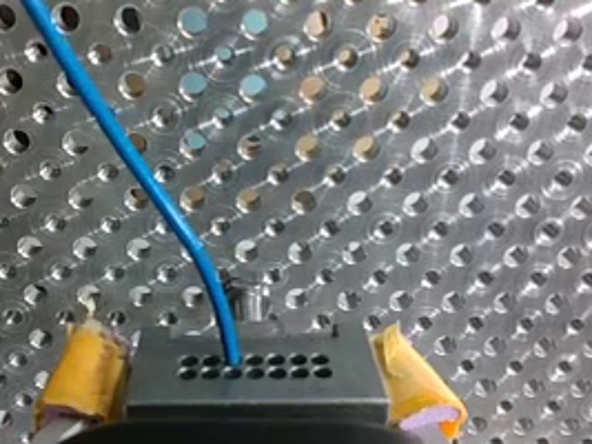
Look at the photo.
Can you tell me whether the surface at (495, 18) or the surface at (462, 271) is closer to the camera?
The surface at (495, 18) is closest.
Depth of the surface at (391, 3) from the viewer, in inches?
About 8.6 inches.
How far away from the viewer does the surface at (486, 329) sit, in inches?
Approximately 10.7 inches.
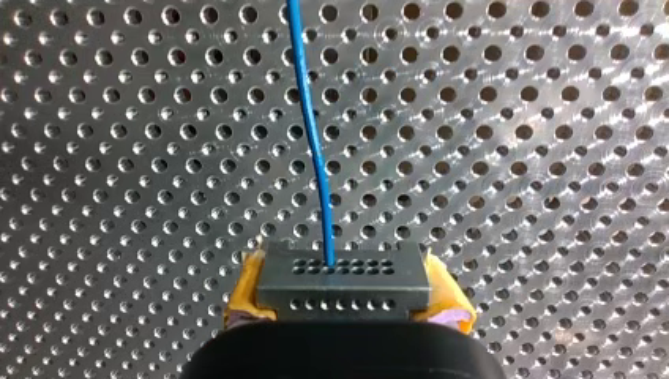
Can you tell me whether the surface at (130, 228) or the grey connector at (343, 285) is closer to the camera?
The grey connector at (343, 285) is closest.
Depth of the surface at (308, 30) from the viewer, in inches?
About 9.4 inches.
How far away from the viewer does the bench at (119, 158) sit, in inches?
Approximately 10.8 inches.
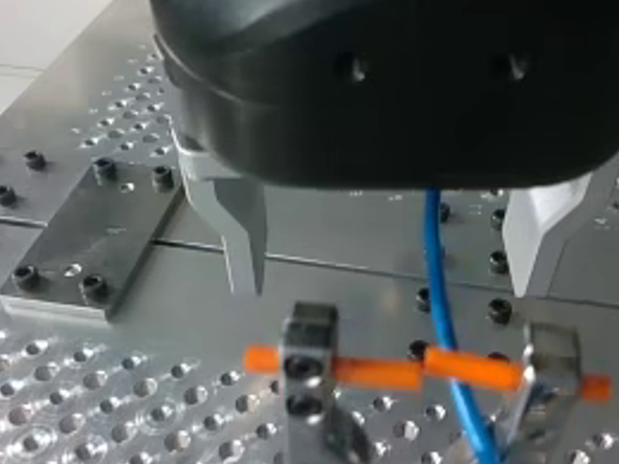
Can you tell me whether the surface at (58, 91) or the orange-barred clip at (313, 355) is closer to the camera?
The orange-barred clip at (313, 355) is closest.
Depth of the surface at (20, 439) from the viewer, in inches?
About 10.4 inches.
How far away from the viewer does the surface at (84, 96) sit, in inches?
Approximately 17.3 inches.
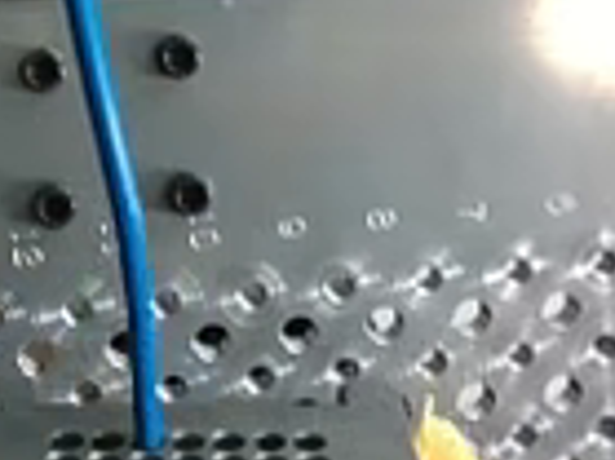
Depth of the surface at (595, 333) from the viewer, in inches?
About 12.4 inches.
How far away from the viewer does the surface at (280, 210) sit, in inches?
Approximately 11.8 inches.
